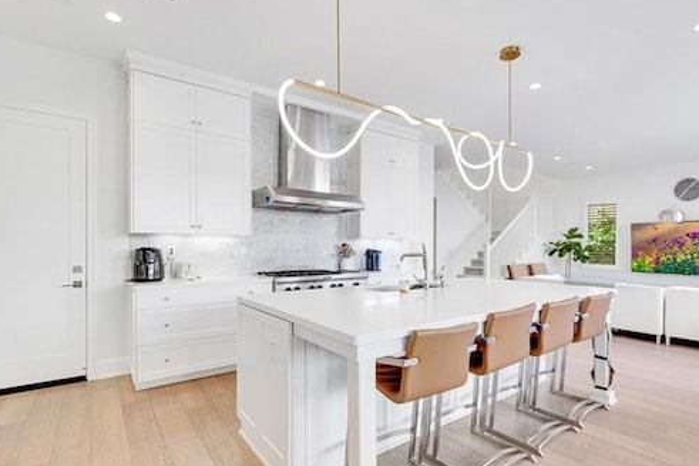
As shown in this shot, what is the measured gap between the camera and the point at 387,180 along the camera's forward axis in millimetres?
5227

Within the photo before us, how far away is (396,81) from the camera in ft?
12.7

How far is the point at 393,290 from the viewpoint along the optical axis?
290 cm

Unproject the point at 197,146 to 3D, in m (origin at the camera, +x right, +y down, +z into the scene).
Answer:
(-1.45, -0.83, 3.81)

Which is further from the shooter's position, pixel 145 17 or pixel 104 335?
pixel 104 335

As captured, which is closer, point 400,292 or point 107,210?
point 400,292

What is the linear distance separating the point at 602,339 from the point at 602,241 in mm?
6424

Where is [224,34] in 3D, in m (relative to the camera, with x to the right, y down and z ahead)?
(-0.97, -1.54, 3.13)

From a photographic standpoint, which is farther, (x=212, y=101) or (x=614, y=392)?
(x=212, y=101)

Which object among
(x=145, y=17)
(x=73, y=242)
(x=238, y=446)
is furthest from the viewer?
(x=73, y=242)

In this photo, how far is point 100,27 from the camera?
3109 millimetres

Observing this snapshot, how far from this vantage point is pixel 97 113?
145 inches

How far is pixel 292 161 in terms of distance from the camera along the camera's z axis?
4.44 meters

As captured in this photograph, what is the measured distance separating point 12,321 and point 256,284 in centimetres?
194

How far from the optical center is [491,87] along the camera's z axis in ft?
13.0

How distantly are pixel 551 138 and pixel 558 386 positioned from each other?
3937 millimetres

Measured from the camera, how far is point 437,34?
9.89ft

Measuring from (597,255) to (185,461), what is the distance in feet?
29.2

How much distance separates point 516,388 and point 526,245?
5.54 m

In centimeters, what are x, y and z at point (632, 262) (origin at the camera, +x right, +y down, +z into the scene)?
(594, 63, 761)

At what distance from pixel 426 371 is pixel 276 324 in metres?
0.80

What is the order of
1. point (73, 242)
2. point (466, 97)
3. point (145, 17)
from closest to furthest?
point (145, 17) → point (73, 242) → point (466, 97)

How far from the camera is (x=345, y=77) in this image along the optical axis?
383cm
